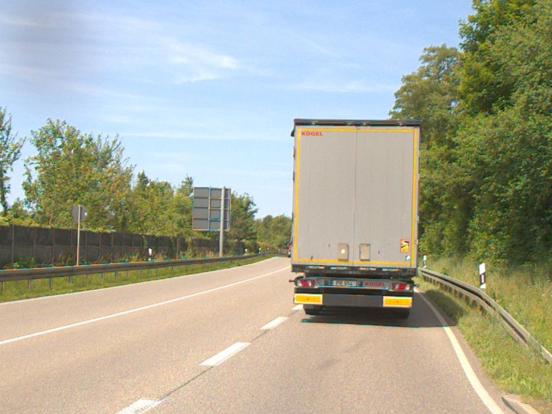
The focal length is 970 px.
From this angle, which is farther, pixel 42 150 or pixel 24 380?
pixel 42 150

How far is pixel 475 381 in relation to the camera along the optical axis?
1181cm

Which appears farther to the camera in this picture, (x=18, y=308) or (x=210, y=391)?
(x=18, y=308)

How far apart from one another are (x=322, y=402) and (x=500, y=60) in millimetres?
24737

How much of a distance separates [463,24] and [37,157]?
69.0 ft

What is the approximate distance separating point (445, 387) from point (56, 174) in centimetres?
4327

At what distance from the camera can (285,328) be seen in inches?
718

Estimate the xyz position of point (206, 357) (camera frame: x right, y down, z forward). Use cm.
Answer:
(-96, 197, 1332)

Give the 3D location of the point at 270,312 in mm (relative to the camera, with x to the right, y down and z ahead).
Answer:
(-132, 2367, 22769)

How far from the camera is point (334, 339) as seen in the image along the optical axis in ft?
54.5

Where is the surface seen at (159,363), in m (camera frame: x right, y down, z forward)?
(-1.50, 1.93, 12.45)

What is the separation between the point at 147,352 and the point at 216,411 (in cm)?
506

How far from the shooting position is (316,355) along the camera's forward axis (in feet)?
45.8

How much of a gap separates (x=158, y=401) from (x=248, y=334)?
751 cm

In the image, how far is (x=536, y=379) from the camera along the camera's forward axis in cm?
1107

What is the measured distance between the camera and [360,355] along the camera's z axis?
14081mm

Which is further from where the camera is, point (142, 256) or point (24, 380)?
point (142, 256)

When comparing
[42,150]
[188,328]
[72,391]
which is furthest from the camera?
[42,150]

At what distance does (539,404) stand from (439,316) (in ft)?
44.3

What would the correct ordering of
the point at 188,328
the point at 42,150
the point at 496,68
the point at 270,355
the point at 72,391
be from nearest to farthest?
the point at 72,391 < the point at 270,355 < the point at 188,328 < the point at 496,68 < the point at 42,150

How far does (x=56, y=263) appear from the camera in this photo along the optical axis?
116 feet

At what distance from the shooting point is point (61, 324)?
1881 centimetres

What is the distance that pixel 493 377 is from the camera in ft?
40.2
